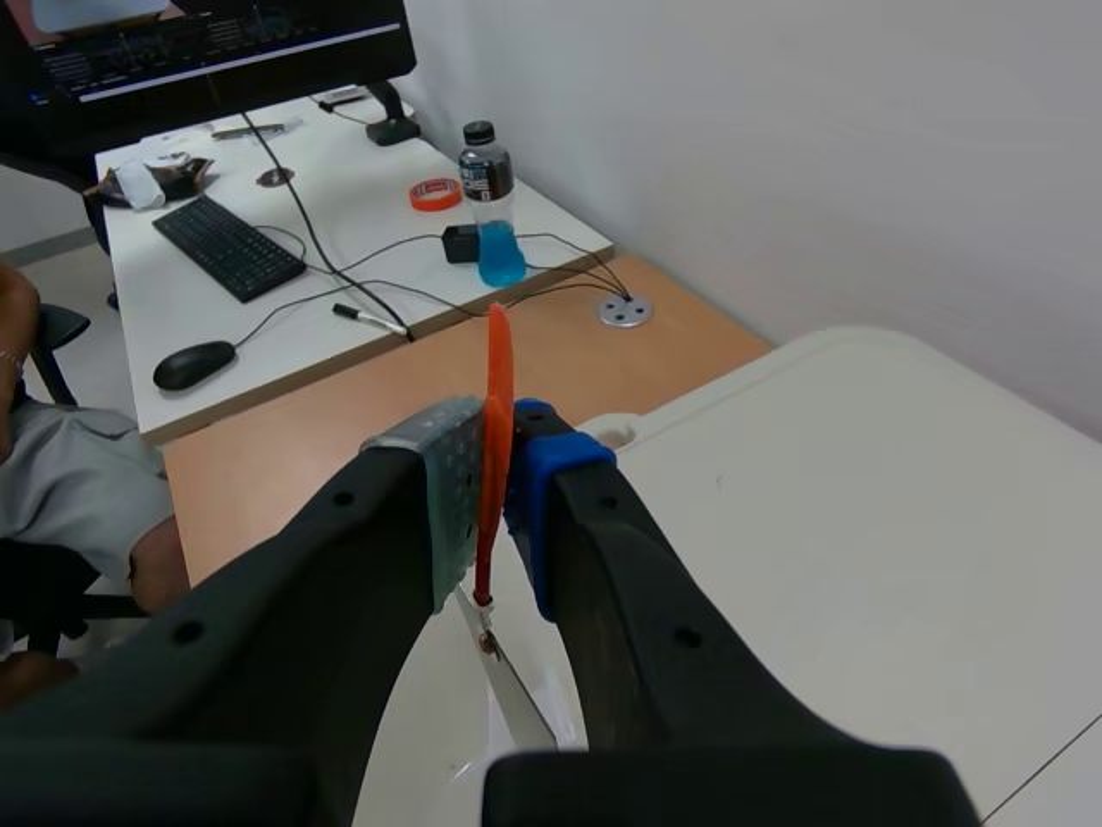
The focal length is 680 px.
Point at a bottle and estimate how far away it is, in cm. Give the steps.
Position in the image: (491, 207)
Edge pixels: (476, 121), (507, 285)
Size in the image = sqrt((507 - 476)^2 + (285 - 121)^2) = 167 px
Physical size: about 23.0 cm
Depth = focal length * physical size / size in the image = 680 * 23.0 / 167 = 93.7 cm
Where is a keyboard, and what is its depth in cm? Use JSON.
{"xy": [233, 247], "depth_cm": 111.9}
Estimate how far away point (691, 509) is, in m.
0.405
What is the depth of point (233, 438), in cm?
81.3
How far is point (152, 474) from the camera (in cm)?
102.7
